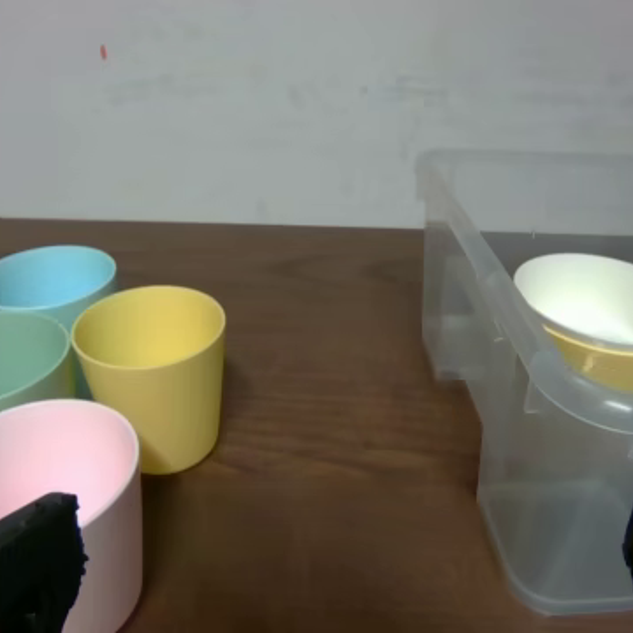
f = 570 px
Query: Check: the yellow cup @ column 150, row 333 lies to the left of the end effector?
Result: yep
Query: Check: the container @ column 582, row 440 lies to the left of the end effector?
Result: nope
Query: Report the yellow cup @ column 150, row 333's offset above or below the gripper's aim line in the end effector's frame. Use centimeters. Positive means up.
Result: -8.2
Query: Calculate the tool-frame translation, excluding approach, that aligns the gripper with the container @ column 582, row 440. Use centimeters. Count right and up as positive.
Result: [8.0, -4.7]
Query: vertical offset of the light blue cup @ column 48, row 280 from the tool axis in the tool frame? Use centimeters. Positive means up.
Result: -6.4
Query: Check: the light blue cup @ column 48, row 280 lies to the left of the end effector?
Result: yep
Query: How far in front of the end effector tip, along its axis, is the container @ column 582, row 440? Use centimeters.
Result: 8.0
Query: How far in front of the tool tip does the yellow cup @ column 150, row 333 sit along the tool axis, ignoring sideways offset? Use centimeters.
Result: 22.4
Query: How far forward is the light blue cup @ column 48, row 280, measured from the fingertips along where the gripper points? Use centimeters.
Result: 26.1
